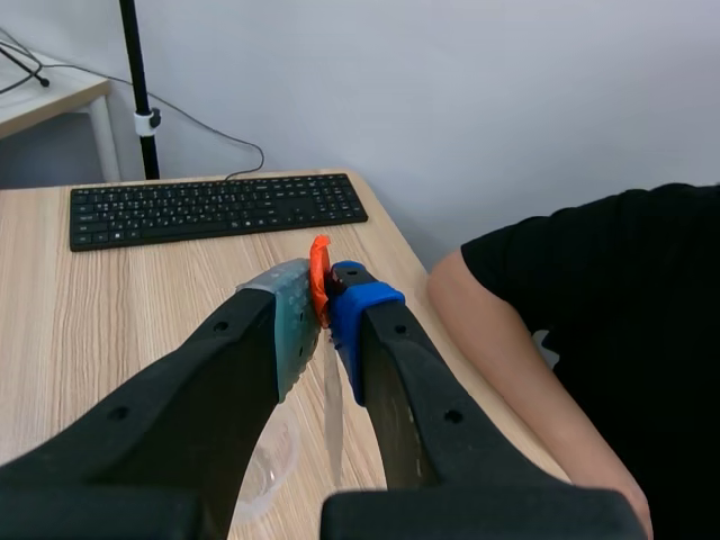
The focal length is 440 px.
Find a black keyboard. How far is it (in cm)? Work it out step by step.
Pixel: (161, 213)
Edge pixels: (70, 220), (359, 201)
Apparent size = √((359 - 70)² + (220 - 201)²) = 290 px
Physical size ≈ 40.6 cm
Distance = focal length · physical size / apparent size = 440 · 40.6 / 290 = 61.6 cm
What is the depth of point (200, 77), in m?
0.792
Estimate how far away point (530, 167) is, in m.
0.689
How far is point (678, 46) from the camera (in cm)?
54.5
